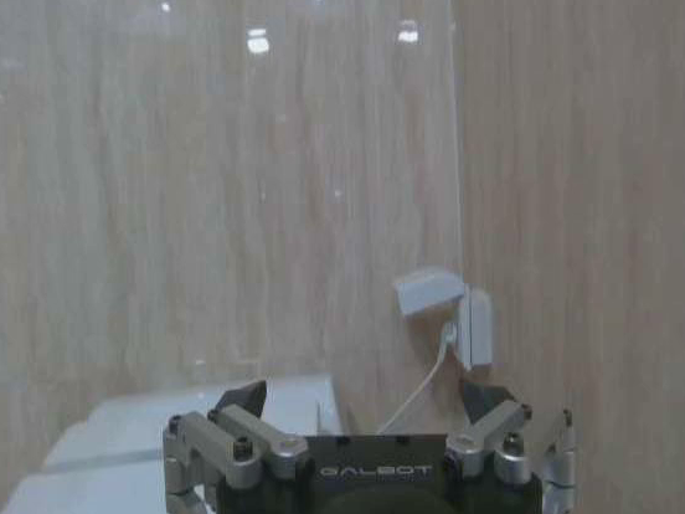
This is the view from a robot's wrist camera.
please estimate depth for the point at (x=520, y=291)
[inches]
Around 24.6 inches
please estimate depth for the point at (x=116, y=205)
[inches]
Around 31.5 inches
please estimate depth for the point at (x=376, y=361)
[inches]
Around 30.6 inches
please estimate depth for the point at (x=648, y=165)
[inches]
Around 14.2 inches
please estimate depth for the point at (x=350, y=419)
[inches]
Around 30.7 inches
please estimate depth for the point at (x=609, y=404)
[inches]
Around 16.4 inches
